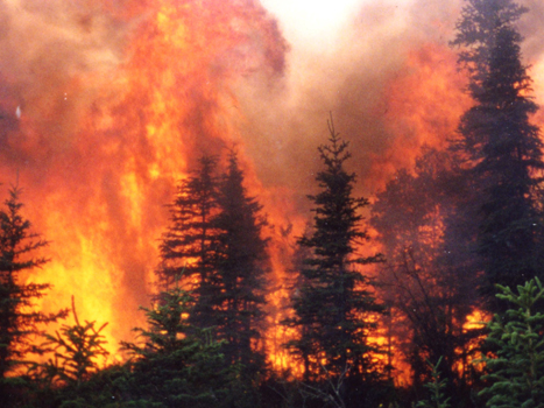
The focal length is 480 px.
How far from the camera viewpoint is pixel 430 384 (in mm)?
7772

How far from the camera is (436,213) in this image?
3348 cm

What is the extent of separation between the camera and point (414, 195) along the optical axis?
112ft

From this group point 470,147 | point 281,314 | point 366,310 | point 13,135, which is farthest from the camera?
point 281,314

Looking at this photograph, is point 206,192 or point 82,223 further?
point 82,223

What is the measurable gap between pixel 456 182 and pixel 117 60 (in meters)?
31.8

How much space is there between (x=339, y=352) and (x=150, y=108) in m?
34.1

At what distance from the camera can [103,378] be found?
29.3 ft

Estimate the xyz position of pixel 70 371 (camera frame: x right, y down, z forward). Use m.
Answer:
(-3.61, 2.98, 8.34)

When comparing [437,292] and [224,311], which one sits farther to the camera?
[437,292]

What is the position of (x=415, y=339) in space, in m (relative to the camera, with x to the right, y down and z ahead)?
(5.59, 5.36, 19.26)

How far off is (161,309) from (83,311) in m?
32.9

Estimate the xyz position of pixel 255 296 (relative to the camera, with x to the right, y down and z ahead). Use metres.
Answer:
(-1.01, 5.31, 27.44)

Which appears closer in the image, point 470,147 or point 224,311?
point 224,311

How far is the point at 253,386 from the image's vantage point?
819 inches

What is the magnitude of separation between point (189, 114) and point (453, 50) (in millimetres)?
23867

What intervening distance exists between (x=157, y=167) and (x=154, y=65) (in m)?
10.2

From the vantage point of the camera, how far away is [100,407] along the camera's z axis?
8.26m

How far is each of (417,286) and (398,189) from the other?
722 cm

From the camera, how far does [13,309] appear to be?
17.6 metres

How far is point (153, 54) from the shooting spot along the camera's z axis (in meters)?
45.9

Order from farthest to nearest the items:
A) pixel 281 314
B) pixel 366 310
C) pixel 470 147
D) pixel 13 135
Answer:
pixel 281 314
pixel 13 135
pixel 470 147
pixel 366 310

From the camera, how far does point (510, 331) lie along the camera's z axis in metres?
7.35
